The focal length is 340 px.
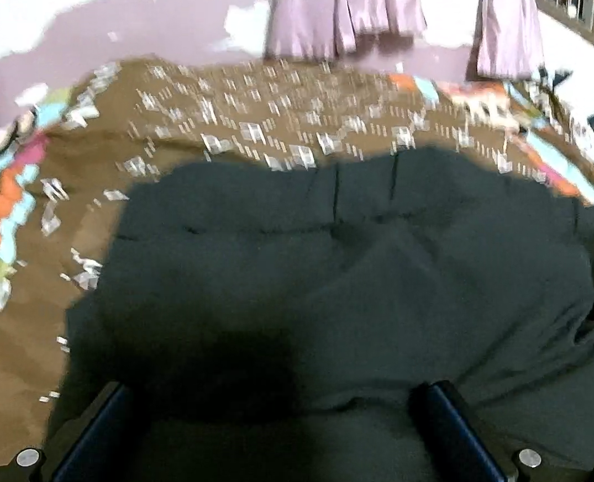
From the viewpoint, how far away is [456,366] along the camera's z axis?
11.4 centimetres

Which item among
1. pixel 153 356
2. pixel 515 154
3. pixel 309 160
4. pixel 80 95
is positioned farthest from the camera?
pixel 80 95

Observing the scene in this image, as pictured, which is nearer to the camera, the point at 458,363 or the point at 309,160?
the point at 458,363

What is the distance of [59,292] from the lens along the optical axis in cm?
21.1

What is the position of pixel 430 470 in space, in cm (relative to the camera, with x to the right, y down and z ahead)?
(4.3, 6.9, 8.1)

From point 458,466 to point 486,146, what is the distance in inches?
19.38

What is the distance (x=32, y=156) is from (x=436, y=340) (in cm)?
69.0

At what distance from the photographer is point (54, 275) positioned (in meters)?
0.225

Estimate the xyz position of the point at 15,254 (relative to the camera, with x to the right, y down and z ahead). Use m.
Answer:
(-0.362, 0.003, 0.327)

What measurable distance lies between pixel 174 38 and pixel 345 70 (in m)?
0.494

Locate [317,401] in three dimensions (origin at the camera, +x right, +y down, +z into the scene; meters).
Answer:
(0.007, 0.052, 0.103)

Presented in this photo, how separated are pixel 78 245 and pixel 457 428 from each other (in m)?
0.292

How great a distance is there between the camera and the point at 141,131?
0.394 m

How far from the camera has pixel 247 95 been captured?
26.62 inches

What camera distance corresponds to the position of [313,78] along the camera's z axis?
778 millimetres

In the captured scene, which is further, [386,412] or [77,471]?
[386,412]

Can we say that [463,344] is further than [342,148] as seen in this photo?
No

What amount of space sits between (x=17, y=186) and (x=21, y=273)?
0.975 ft

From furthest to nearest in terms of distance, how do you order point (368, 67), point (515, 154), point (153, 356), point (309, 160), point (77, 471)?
point (368, 67), point (515, 154), point (309, 160), point (153, 356), point (77, 471)

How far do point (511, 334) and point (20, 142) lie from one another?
0.859 meters

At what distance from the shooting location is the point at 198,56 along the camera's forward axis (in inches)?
34.38

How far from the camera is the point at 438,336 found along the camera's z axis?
0.118 meters

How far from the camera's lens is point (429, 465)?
0.274 ft
